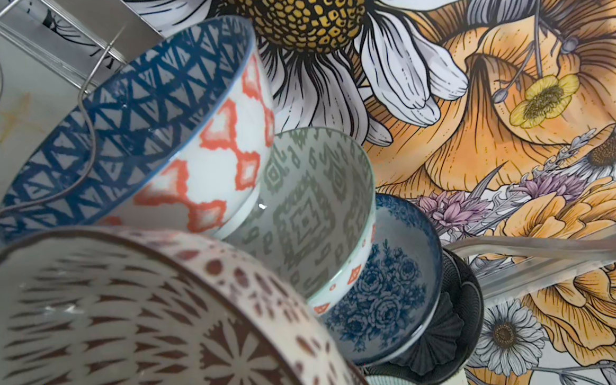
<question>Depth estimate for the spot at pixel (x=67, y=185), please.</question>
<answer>Looks like 17.4 centimeters.</answer>
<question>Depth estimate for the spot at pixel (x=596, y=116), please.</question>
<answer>Looks like 34.3 centimeters.</answer>
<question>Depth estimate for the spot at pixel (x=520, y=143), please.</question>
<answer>Looks like 36.7 centimeters.</answer>
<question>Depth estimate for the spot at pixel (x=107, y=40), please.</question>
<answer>Looks like 21.5 centimeters.</answer>
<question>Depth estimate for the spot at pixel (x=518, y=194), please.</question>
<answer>Looks like 43.4 centimeters.</answer>
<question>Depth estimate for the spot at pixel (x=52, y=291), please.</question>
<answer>Looks like 10.9 centimeters.</answer>
